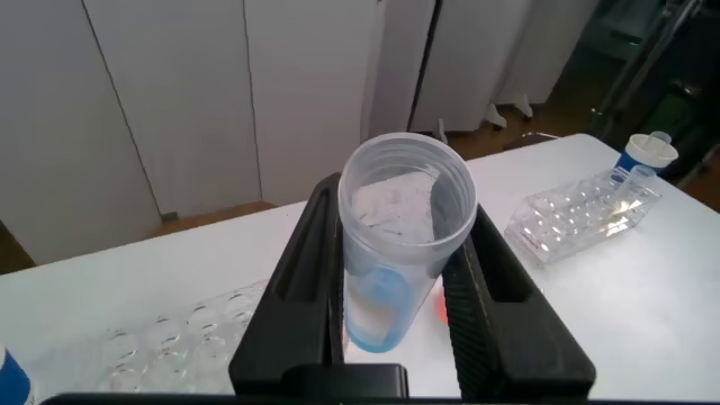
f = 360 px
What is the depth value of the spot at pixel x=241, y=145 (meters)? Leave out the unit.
1.37

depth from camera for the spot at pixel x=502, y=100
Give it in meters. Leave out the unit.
2.34

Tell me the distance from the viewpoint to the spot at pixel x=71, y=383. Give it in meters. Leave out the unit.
0.36

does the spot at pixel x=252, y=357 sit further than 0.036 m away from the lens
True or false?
true

